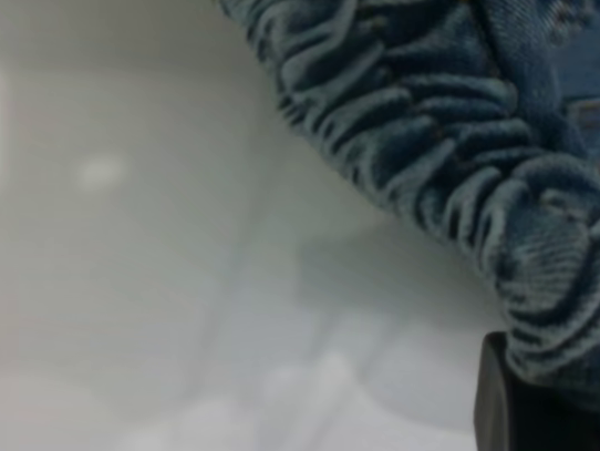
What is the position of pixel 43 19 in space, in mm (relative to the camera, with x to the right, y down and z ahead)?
(-61, -49, 165)

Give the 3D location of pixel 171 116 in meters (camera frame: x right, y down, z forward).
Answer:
(-0.034, -0.029, 0.180)

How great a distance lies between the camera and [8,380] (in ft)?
0.600

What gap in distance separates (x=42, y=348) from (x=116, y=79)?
74mm

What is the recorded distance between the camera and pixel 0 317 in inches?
7.02

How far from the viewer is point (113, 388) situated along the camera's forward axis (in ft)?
0.636

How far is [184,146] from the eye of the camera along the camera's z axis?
18.3 centimetres

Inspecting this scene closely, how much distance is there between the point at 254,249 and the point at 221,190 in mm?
21

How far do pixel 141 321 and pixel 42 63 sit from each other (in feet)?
0.239

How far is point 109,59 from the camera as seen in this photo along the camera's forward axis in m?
0.172

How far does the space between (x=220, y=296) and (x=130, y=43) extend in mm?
73

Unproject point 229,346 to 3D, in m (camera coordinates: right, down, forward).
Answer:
(-0.021, 0.036, 0.202)

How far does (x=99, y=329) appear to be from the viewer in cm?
18.8

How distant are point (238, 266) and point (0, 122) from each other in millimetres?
72

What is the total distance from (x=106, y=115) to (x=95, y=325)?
0.187ft

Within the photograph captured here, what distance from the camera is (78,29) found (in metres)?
0.168

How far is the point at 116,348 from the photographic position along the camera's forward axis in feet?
0.626

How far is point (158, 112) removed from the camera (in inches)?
7.05
